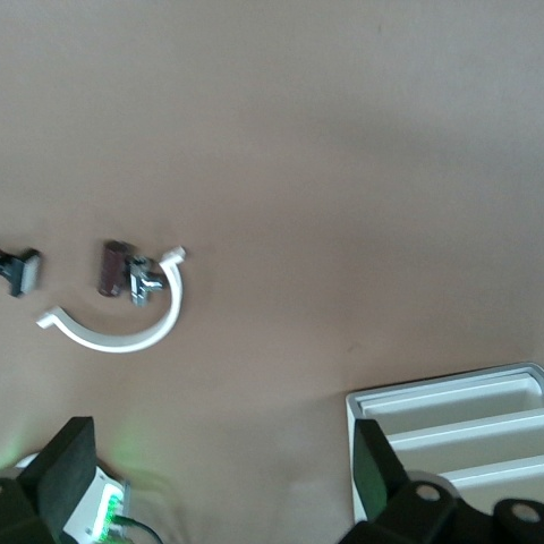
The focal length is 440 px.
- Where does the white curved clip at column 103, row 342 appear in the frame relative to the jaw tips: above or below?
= above
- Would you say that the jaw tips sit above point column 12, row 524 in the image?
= yes
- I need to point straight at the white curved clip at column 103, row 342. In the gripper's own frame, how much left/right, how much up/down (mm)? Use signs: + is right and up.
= [-177, -55]
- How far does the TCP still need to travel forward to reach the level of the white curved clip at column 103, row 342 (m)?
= 0.386
